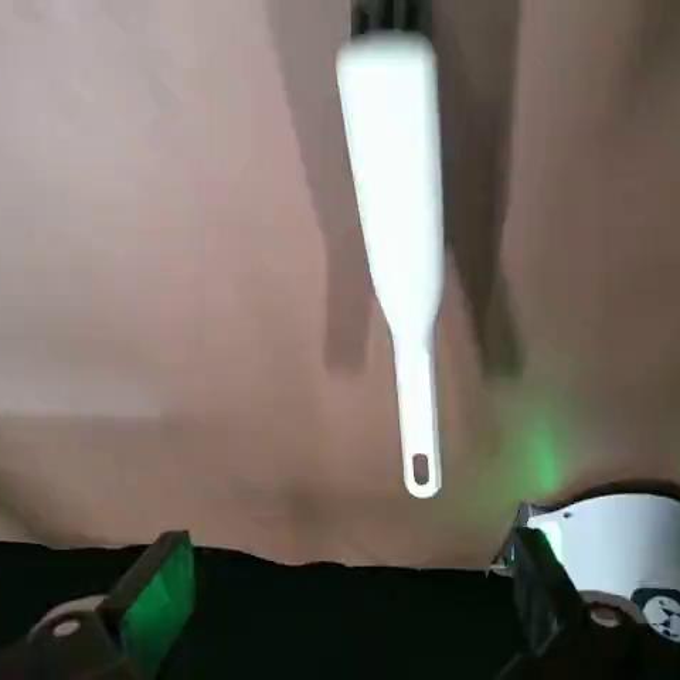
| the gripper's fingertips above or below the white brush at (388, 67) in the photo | below |
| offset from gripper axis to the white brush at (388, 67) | right 1 centimetre and up 15 centimetres |
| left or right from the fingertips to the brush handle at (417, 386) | right |
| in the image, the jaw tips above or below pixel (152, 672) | above |
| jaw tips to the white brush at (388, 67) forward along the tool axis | 7 centimetres |
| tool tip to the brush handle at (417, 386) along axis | 17 centimetres |
